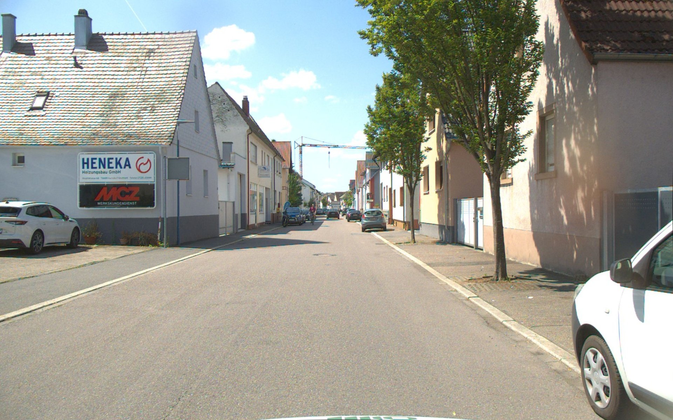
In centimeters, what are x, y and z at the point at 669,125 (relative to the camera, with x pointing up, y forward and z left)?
(148, 1078, -623)

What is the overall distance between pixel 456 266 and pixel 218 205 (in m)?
19.1

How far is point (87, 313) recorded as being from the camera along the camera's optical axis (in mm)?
8588

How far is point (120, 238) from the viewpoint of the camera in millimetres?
22503

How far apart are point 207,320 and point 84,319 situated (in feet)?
6.06

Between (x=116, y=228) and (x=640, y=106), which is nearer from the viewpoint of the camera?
(x=640, y=106)

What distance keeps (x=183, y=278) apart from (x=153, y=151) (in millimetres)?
11206

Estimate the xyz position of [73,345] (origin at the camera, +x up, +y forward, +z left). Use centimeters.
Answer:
(-153, 651, 308)

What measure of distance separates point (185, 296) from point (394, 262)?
774 cm

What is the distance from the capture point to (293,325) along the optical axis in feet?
24.3

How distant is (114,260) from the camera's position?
56.1 ft

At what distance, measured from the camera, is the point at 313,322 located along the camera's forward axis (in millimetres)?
7572

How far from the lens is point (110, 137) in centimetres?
2285

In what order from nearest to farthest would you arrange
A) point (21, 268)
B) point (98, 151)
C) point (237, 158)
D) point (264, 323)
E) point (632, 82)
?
point (264, 323) → point (632, 82) → point (21, 268) → point (98, 151) → point (237, 158)

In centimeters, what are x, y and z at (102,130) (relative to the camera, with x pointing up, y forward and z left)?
(297, 2317, 980)

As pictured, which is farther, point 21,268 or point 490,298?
point 21,268

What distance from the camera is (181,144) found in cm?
2402

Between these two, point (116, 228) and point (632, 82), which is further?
point (116, 228)

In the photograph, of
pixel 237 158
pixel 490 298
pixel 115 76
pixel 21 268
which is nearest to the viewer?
pixel 490 298

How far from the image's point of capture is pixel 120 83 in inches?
984

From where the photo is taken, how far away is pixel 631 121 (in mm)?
10822

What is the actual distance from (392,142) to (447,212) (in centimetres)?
363

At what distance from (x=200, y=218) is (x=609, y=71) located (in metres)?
20.2
